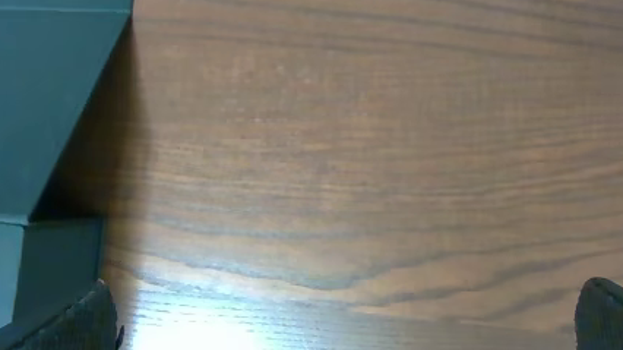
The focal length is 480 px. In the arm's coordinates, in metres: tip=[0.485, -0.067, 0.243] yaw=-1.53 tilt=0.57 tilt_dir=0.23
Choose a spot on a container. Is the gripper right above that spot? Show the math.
Container: at (8, 72)
Spot straight below the gripper: (382, 236)
Gap right in the image ≈ -0.282 m
Gap up in the image ≈ 0.120 m
Image right, in the arm's axes = (cos(yaw), sin(yaw)) = (cos(-1.53), sin(-1.53)) = (0.041, -0.999)
Image up, in the arm's axes = (-sin(yaw), cos(yaw)) = (0.999, 0.041)
Move = gap right × image right + gap up × image up = -0.282 × (0.041, -0.999) + 0.120 × (0.999, 0.041) = (0.108, 0.287) m
New position = tip + move = (0.485, -0.067) + (0.108, 0.287) = (0.593, 0.220) m
Distance to move = √(0.108² + 0.287²) = 0.307 m
Lined up (within 0.02 m)? 0.307 ≥ 0.02, so no
